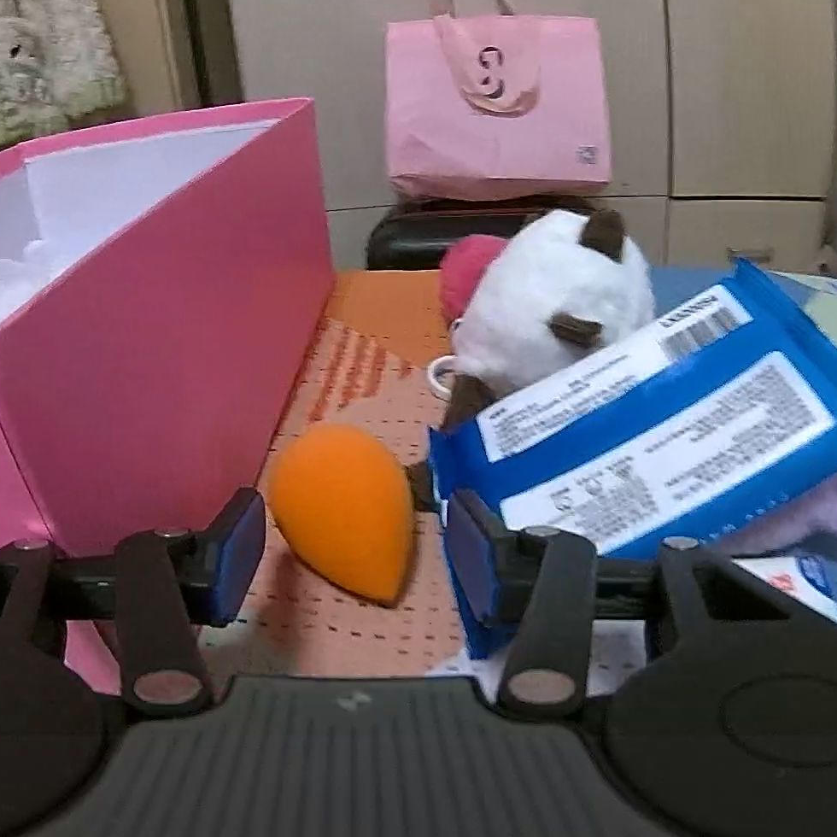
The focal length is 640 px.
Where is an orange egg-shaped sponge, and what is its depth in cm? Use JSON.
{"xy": [342, 500], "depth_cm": 16.9}
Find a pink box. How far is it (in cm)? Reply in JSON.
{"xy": [1, 425], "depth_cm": 9.5}
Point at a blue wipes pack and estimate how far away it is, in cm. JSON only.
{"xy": [666, 434], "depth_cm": 15.5}
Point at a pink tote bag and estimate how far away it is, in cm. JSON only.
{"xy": [495, 107], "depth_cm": 82.5}
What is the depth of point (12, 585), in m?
0.08
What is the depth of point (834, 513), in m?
0.14
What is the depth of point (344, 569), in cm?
17.0
